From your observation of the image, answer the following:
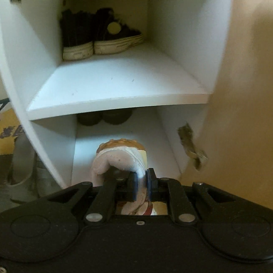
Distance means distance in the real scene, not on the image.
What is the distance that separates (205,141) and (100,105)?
171 millimetres

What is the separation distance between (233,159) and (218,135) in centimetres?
4.5

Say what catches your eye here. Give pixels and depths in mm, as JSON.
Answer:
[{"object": "white shoe cabinet", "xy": [117, 103], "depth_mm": 208}, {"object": "wooden cabinet door", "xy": [266, 105], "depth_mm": 112}]

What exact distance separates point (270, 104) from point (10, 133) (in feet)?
2.91

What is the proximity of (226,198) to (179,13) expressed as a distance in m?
0.33

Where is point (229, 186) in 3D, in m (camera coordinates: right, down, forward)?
(0.122, 0.067, 0.174)

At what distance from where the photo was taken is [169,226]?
0.05 m

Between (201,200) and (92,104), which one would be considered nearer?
(201,200)

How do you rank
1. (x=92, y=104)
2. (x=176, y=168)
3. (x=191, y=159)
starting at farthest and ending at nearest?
(x=176, y=168)
(x=191, y=159)
(x=92, y=104)

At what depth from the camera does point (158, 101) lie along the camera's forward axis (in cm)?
21.3

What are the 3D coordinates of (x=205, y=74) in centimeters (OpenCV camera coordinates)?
(10.4, -9.5, 20.8)

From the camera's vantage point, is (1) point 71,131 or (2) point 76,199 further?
(1) point 71,131

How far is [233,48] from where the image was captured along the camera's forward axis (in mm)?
137

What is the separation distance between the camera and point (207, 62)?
19.7 cm

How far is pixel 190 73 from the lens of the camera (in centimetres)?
25.4

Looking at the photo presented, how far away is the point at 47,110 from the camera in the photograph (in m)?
0.19

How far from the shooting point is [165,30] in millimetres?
316

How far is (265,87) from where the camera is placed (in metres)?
0.11
